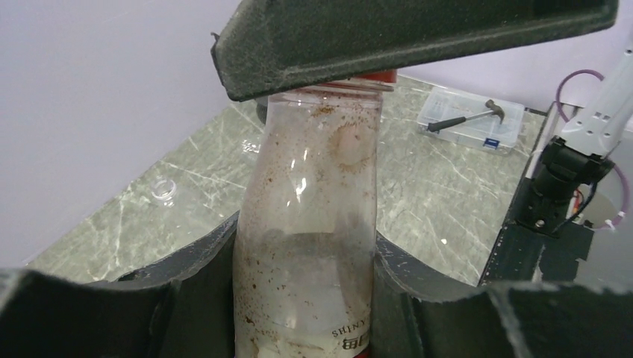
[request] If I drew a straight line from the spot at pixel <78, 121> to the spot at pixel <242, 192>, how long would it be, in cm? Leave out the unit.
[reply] 33.1
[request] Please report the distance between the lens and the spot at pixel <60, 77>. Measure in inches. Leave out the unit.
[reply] 21.6
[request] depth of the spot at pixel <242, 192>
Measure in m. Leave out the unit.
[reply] 0.673
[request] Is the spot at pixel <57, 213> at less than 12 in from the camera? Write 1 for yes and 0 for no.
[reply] 0
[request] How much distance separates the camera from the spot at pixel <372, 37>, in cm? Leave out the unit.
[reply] 6.9
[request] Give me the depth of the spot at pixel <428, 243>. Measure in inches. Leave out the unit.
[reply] 22.0
